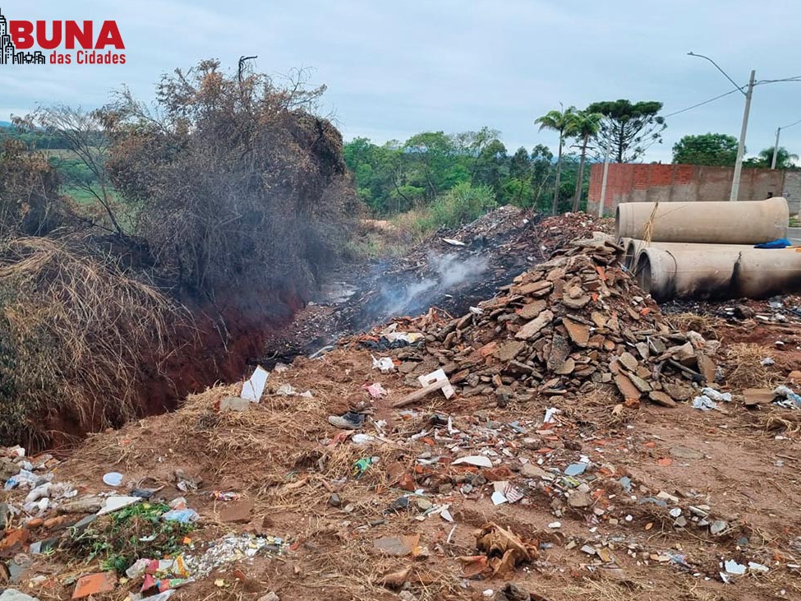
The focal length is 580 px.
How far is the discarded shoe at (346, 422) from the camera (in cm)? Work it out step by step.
Edges: (328, 421), (364, 421)
True span across the view ≈ 35.3 cm
Apparent span = 364 - 328 = 36 px
Depth = focal length × true span / apparent span = 580 × 35.3 / 36 = 568.7 cm
